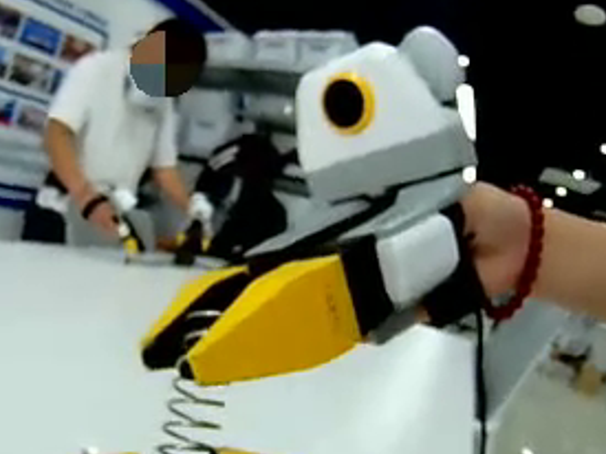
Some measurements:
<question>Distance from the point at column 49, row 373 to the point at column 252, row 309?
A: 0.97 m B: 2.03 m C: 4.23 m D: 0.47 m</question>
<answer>D</answer>
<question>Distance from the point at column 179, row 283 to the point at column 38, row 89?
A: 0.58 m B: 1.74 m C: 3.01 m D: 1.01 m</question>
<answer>B</answer>
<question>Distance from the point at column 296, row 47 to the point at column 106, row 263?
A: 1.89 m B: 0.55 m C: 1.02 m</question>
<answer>A</answer>
